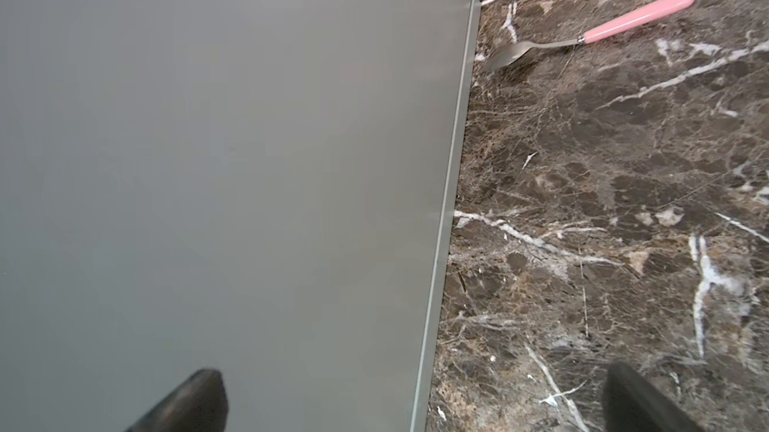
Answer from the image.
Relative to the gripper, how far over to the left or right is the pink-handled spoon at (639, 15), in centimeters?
19.3 centimeters right, approximately.
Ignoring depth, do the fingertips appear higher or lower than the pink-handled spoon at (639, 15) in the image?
The fingertips are lower in the image.
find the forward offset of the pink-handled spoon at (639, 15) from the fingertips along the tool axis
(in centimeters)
27.8 centimeters.
